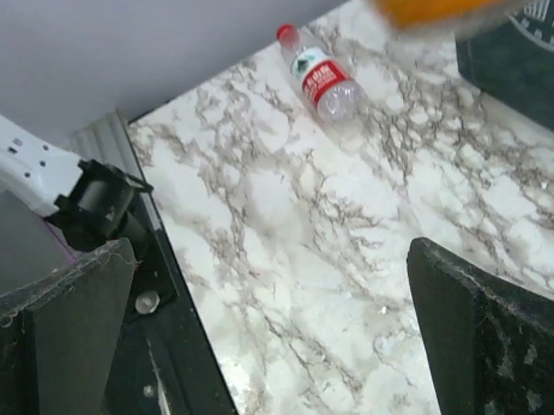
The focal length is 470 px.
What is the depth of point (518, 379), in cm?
7.7
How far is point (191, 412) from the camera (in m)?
0.472
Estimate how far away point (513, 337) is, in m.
0.078
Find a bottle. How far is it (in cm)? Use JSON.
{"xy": [332, 91], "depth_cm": 59.5}
